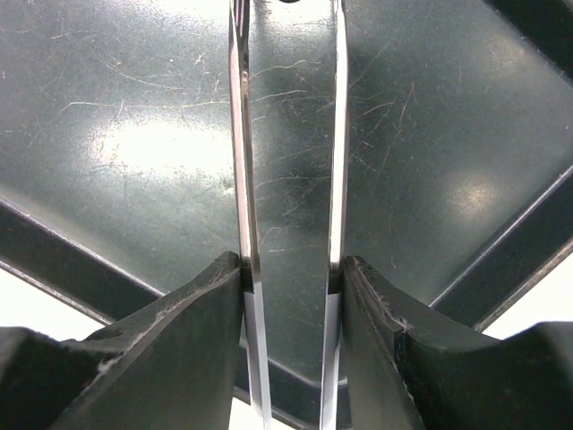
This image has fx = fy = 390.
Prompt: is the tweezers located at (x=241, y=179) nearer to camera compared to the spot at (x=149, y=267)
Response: yes

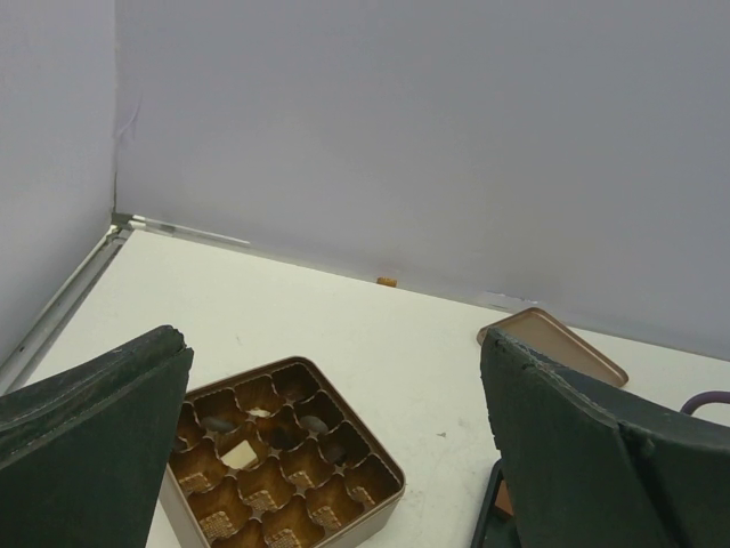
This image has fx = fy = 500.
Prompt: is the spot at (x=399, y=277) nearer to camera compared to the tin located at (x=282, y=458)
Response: no

